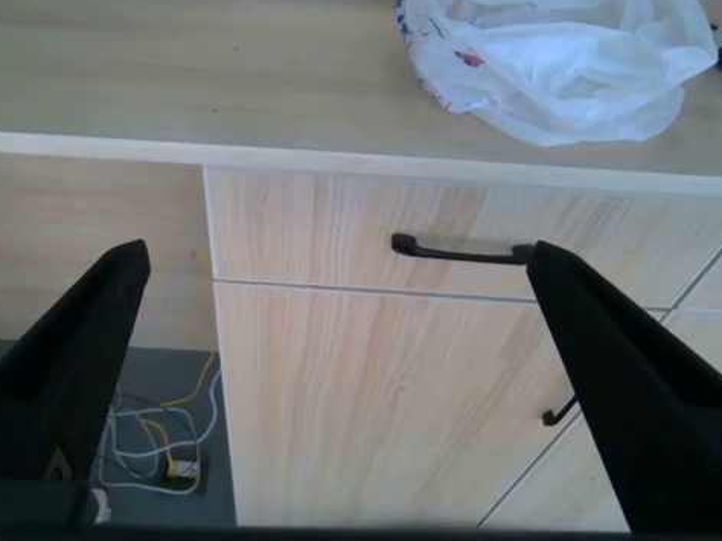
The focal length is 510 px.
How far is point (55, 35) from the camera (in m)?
0.497
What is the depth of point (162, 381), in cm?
125.1
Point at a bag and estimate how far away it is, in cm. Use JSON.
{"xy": [550, 54], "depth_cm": 35.2}
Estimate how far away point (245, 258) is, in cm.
44.6
